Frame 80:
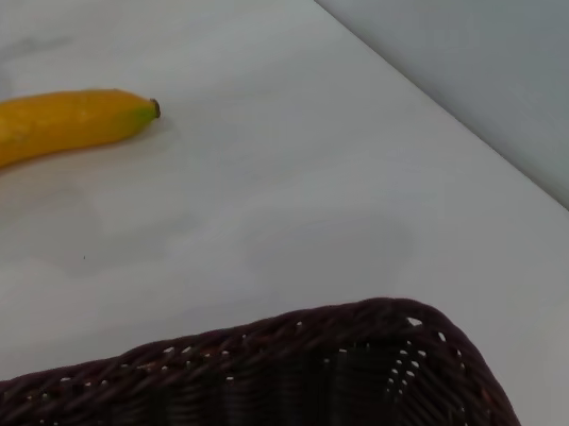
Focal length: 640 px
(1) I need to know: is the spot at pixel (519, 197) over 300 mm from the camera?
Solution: yes
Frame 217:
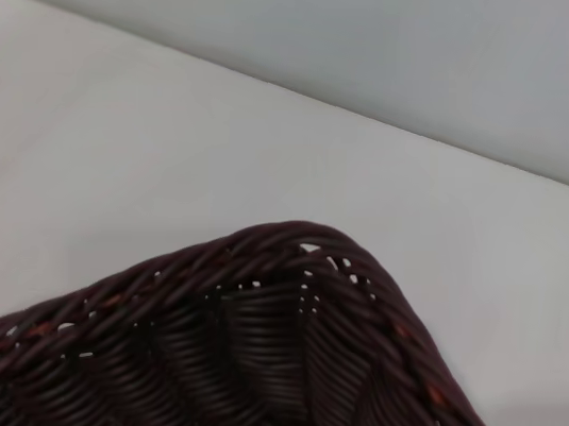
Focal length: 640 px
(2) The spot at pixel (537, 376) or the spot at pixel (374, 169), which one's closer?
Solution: The spot at pixel (537, 376) sits closer.
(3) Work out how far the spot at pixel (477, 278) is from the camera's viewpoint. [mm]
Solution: It's 314 mm away.
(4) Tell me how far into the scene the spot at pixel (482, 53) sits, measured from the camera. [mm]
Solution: The depth is 310 mm.
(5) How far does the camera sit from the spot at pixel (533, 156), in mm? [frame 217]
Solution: I'd say 351 mm.
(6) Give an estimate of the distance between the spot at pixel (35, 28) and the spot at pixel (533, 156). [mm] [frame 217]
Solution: Best guess: 317 mm.
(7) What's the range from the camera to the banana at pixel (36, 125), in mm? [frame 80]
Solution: Roughly 395 mm.
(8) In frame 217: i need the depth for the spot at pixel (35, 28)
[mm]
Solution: The depth is 422 mm.
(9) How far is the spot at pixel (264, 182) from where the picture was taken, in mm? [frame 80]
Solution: It's roughly 408 mm from the lens.
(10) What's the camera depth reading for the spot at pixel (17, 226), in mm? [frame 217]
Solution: Somewhere near 329 mm.
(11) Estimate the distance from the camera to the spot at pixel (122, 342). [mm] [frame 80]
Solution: Roughly 338 mm from the viewpoint.
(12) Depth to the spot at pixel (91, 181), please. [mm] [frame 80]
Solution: 409 mm or so.
